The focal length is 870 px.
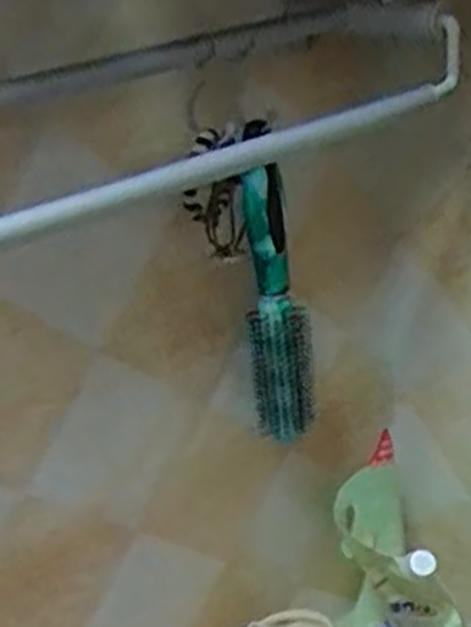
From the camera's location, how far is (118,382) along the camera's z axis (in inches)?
21.57

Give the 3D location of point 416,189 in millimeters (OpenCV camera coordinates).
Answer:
(135, -90, 671)

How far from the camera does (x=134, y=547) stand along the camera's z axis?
24.54 inches

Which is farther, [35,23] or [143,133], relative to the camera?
[143,133]

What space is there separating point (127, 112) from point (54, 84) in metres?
0.06

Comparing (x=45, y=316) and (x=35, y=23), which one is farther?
(x=45, y=316)

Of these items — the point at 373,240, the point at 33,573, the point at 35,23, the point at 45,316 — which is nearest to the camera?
the point at 35,23

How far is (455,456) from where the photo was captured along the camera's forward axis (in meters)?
0.75

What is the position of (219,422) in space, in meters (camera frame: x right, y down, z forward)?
(-0.012, 0.080, 0.632)

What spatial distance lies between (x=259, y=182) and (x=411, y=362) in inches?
10.06

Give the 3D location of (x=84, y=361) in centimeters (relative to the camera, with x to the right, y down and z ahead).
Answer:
(-9.8, 3.2, 56.8)

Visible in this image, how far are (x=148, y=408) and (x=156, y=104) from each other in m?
0.19

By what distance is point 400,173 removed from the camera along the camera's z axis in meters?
0.66

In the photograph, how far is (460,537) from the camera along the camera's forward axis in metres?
0.78

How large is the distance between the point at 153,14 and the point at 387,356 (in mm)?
337

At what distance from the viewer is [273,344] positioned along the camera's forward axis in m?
0.60

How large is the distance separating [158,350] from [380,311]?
21.1cm

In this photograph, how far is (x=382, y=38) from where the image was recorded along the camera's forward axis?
61.8cm

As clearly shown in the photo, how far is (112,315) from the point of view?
56.2 centimetres

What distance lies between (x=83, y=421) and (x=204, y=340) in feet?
0.39

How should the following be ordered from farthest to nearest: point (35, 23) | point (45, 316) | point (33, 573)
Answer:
point (33, 573) → point (45, 316) → point (35, 23)

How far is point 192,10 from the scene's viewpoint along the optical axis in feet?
1.88
